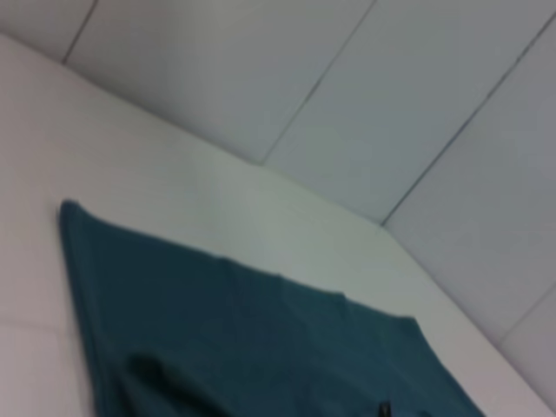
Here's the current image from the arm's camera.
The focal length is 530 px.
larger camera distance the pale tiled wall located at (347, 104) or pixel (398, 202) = pixel (398, 202)
